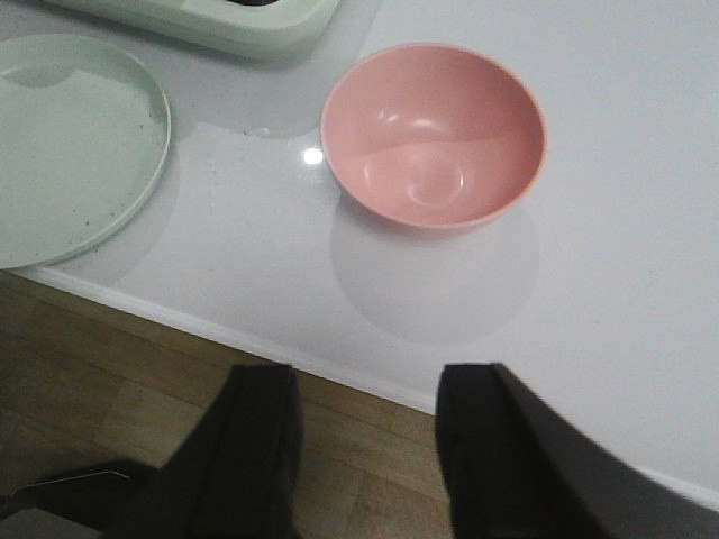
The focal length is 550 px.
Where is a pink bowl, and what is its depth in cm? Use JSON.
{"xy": [433, 134], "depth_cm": 37.8}
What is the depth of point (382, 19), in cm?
44.4
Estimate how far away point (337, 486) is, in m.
1.045
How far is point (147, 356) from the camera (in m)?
1.123
